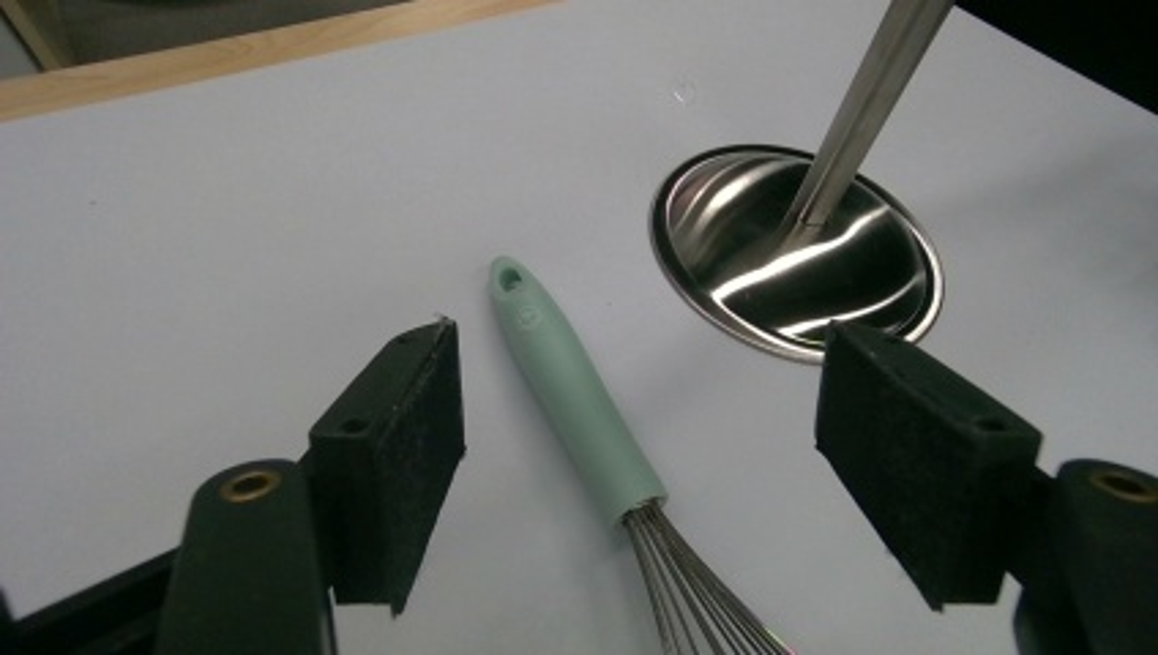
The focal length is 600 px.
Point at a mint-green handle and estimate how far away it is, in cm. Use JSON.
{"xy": [621, 478], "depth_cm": 19.0}
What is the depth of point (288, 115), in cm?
31.7
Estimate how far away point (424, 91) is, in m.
0.341
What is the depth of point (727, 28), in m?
0.415
